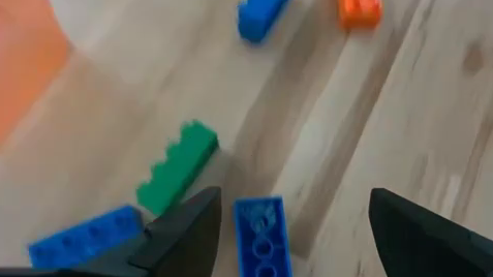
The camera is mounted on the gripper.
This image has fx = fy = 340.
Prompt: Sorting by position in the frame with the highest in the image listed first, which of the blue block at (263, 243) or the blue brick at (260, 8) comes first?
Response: the blue brick

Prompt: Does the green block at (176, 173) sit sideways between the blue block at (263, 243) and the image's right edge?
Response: no

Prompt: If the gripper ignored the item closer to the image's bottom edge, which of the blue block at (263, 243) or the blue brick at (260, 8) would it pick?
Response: the blue brick

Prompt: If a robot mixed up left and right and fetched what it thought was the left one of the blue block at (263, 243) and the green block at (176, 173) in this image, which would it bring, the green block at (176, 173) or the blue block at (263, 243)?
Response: the blue block

